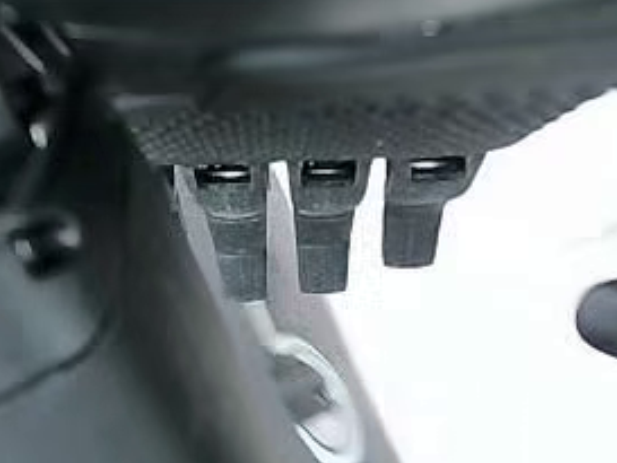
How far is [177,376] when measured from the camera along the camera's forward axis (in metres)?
0.07

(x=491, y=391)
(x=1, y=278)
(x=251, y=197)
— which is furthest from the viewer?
(x=491, y=391)

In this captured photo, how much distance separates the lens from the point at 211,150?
88 millimetres

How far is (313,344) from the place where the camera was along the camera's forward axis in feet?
2.25

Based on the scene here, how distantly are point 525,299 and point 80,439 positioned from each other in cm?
59.3

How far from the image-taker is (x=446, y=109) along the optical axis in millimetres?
76

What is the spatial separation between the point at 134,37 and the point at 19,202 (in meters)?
0.02

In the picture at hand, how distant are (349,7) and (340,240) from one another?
0.11m

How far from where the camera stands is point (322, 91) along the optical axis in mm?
70

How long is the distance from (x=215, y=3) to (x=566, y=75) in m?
0.03

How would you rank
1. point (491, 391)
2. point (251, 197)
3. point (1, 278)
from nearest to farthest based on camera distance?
point (1, 278) → point (251, 197) → point (491, 391)

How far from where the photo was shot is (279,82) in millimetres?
68

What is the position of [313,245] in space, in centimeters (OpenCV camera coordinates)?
(0.1, 0.3, 16.6)

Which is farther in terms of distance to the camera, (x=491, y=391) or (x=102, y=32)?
(x=491, y=391)

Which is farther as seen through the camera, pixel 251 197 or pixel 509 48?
pixel 251 197

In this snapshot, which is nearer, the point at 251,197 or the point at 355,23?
the point at 355,23

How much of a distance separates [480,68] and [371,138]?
0.02m

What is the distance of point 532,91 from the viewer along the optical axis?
7.2cm

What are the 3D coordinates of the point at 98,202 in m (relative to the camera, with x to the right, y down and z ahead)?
(-0.019, -0.003, 0.062)

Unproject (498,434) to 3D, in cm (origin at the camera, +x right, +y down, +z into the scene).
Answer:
(17.2, 18.3, 61.7)

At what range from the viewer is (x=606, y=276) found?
59.4cm

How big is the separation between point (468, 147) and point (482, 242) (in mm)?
558

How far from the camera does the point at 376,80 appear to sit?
68mm
